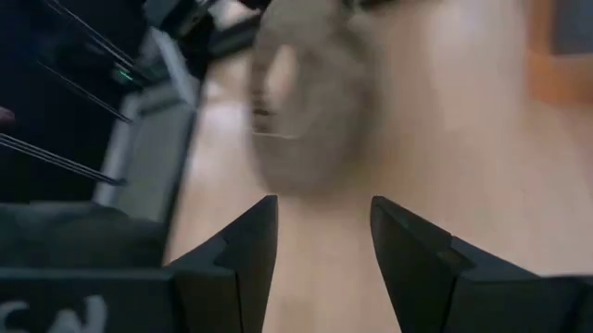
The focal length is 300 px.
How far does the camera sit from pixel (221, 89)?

53.6 centimetres

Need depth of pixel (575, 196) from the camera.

23.8 centimetres

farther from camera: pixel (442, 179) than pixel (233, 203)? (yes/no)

No

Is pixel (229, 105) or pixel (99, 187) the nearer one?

Pixel (229, 105)

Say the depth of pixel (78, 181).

199.7 centimetres

